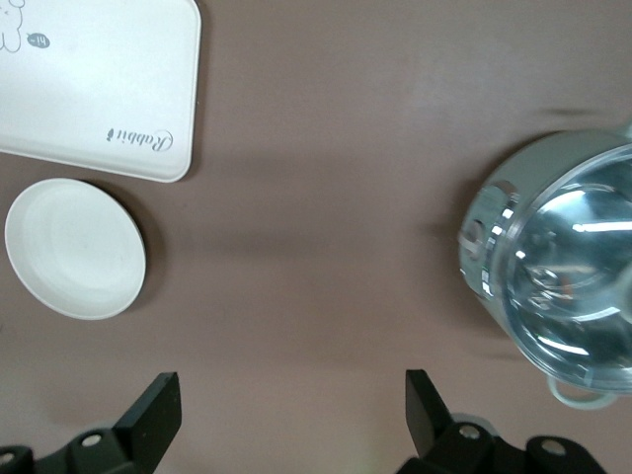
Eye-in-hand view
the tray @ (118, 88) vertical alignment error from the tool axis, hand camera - up by 206 mm
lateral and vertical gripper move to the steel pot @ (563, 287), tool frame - right by 285 mm and down by 25 mm
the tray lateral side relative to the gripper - left
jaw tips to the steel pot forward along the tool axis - 254 mm
